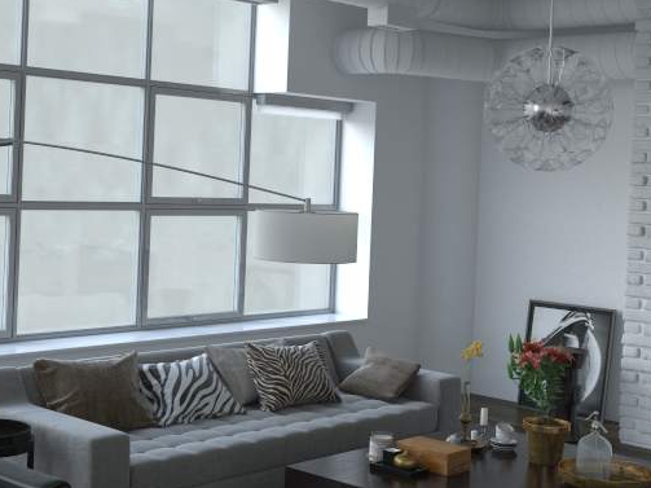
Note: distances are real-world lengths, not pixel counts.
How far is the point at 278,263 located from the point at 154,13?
7491 mm

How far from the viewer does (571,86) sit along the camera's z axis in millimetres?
4781

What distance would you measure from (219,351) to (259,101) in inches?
91.5

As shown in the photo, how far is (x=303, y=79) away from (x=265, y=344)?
6.88 ft

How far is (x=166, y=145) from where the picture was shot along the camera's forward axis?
26.9 metres

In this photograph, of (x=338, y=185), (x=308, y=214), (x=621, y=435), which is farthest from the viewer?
(x=338, y=185)

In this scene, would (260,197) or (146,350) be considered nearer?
(146,350)

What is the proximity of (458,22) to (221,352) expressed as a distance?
10.3 feet

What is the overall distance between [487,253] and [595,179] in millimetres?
1059

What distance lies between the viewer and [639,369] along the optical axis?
727cm

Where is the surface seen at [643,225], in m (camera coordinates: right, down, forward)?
(1.99, -0.12, 7.25)

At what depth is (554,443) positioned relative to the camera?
198 inches

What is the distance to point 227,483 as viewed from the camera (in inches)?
203

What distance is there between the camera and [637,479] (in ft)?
15.5

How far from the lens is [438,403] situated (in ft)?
20.8

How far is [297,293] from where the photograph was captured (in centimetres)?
3049

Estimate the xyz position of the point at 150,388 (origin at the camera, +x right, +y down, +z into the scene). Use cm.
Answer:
(-85, 71, 563)

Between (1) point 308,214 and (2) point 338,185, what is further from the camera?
(2) point 338,185

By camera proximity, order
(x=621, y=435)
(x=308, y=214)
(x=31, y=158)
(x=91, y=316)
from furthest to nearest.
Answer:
(x=91, y=316) > (x=31, y=158) > (x=621, y=435) > (x=308, y=214)

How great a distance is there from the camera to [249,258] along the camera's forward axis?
29.7m

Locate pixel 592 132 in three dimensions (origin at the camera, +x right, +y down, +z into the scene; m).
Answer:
(1.19, -0.50, 5.13)

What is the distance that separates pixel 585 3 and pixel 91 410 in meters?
4.34

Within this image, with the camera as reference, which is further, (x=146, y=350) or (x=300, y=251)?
(x=146, y=350)
